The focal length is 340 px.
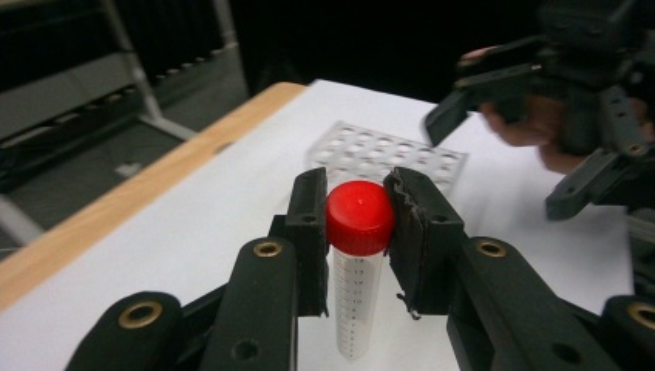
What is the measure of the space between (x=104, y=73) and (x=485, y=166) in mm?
1706

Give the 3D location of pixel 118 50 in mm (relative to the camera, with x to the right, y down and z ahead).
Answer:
(-977, -633, 1552)

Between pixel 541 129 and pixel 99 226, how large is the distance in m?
0.490

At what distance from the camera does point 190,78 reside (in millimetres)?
2226

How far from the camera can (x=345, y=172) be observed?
0.350 metres

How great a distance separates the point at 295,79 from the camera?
1.540 meters

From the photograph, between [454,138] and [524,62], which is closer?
[524,62]

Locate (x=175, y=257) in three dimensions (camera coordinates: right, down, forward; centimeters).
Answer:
(-16.2, 7.6, 35.6)

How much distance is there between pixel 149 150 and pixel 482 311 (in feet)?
5.836

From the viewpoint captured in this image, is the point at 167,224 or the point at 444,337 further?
the point at 167,224

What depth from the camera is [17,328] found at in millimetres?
303

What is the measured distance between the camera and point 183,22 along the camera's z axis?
7.090 ft

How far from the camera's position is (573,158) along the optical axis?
0.244 meters

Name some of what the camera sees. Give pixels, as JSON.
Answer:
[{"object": "clear graduated tube", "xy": [354, 302]}, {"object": "red cap", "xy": [359, 215]}]

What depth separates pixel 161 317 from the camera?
0.186 feet

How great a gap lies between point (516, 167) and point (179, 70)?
234.0 centimetres

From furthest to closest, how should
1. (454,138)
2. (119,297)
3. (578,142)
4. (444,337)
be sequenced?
(454,138)
(119,297)
(444,337)
(578,142)

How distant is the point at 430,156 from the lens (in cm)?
35.2
